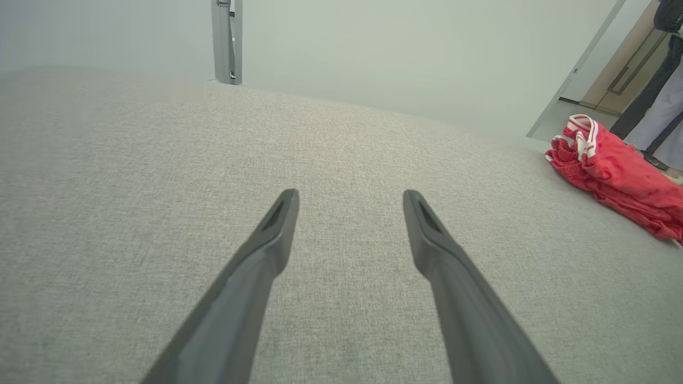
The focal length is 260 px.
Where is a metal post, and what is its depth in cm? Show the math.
Location: (226, 39)
Endpoints: (213, 42), (241, 42)
Apparent span = 241 - 213 = 28 px
True span ≈ 6.4 cm
Depth = focal length × true span / apparent span = 260 × 6.4 / 28 = 59.4 cm
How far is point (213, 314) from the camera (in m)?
0.060
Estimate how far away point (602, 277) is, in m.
0.242
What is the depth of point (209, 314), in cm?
6.0
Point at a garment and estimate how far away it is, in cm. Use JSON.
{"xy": [619, 182], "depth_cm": 32.8}
